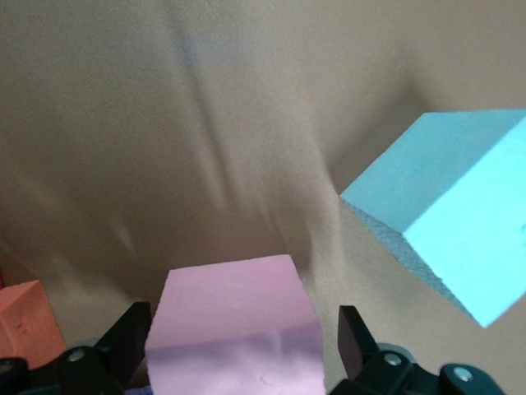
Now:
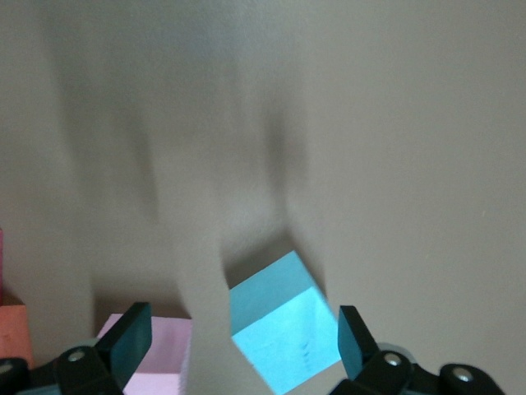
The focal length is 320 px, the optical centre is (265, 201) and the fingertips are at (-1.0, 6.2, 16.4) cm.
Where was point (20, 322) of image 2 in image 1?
[34, 304]
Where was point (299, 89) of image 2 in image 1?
out of view
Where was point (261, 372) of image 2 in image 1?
[453, 289]
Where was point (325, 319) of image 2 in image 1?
out of view
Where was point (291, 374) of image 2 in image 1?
[504, 284]
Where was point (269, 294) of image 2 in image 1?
[425, 168]
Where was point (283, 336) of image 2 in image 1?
[487, 218]
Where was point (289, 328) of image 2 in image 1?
[494, 204]
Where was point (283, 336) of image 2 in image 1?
[487, 219]
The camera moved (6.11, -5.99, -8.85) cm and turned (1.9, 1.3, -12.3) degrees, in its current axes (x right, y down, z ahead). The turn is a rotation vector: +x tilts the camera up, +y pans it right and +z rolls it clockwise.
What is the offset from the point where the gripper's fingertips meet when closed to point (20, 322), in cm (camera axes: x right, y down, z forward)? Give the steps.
Same point in image 1: (34, 304)
Lens distortion: small
Without the rotation = (34, 304) rotated by (-1.9, -1.3, 12.3) degrees = (2, 264)
Shift in y = 264 - 322 = -58 px
Pixels from centre = 264 - 201 = 63 px
Depth = (focal length * move down - pixels from centre * move ahead) / shift = (320 * (-5.99) - 63 * (-8.85)) / (-58) = (-1916.8 - (-557.55)) / (-58) = -1359.25 / (-58) = 23.4 cm
Right of the camera ≈ -18.2 cm
Down from the camera ≈ 9.0 cm
From the fingertips = (right, down, depth) - fingertips = (-18.2, 9.0, 23.4) - (-1.0, 6.2, 16.4) = (-17.2, 2.8, 7.0) cm
Between the fingers? no
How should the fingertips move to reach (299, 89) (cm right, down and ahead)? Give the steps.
Same point in image 1: out of view, so can't triangulate
Depth by eye ≈ 22.4 cm
Right of the camera = (x - centre x) * depth / focal length = (299 - 265) * 22.4 / 320 = 2.4 cm
Down from the camera = (y - centre y) * depth / focal length = (89 - 201) * 22.4 / 320 = -7.8 cm
From the fingertips = (right, down, depth) - fingertips = (2.4, -7.8, 22.4) - (-1.0, 6.2, 16.4) = (3.4, -14.0, 6.0) cm
Between the fingers? no
